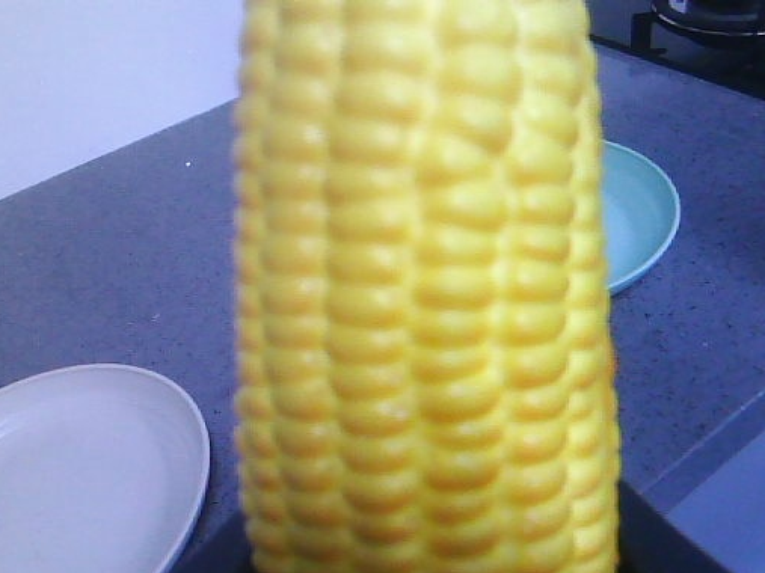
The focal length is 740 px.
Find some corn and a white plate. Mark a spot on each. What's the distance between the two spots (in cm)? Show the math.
Corn: at (429, 430), depth ≈ 7.6 cm
White plate: at (91, 456), depth ≈ 44.4 cm
Difference across the image ≈ 20.8 cm
Depth difference = 44.4 - 7.6 = 36.8 cm
Straight-line distance = sqrt(difference across the image^2 + depth difference^2) = sqrt(20.8^2 + 36.8^2) = 42.3 cm
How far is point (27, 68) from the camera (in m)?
0.660
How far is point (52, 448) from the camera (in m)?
0.453
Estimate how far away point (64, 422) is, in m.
0.463
